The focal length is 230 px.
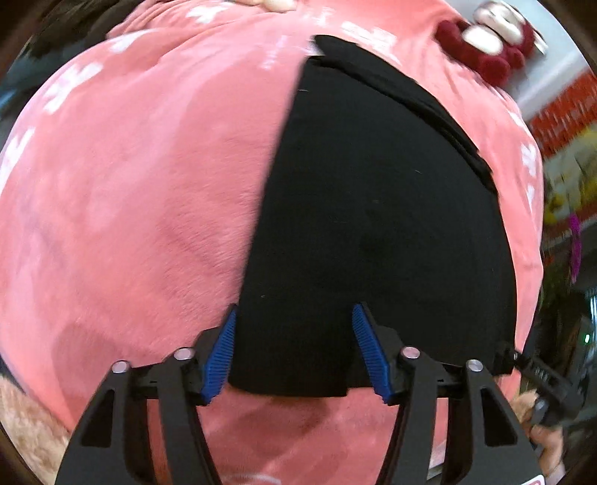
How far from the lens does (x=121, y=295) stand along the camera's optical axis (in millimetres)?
109

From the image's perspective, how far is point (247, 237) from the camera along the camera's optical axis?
0.14 m

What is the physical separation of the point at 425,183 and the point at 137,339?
0.28 metres

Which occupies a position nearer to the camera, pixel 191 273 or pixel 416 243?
pixel 191 273

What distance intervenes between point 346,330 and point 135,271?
13.8 cm

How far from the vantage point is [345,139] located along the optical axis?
18.5 centimetres

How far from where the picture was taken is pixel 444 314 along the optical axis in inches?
7.02

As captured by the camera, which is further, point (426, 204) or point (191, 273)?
point (426, 204)

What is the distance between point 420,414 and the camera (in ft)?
0.15

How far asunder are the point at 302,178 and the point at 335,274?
0.07 m

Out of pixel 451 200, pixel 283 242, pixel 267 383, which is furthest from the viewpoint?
pixel 451 200

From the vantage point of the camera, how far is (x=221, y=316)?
0.403ft

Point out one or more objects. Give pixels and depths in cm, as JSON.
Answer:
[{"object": "black garment", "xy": [377, 224], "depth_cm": 17.0}, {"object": "pink plush blanket", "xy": [131, 209], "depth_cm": 12.6}]

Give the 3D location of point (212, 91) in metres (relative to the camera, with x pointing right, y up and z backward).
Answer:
(-0.086, 0.155, -0.178)

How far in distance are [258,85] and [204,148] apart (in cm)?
10.6

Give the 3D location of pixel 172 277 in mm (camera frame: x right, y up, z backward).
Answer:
(-75, -16, -122)

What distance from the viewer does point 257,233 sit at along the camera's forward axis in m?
0.14

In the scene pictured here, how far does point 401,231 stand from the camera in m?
0.18
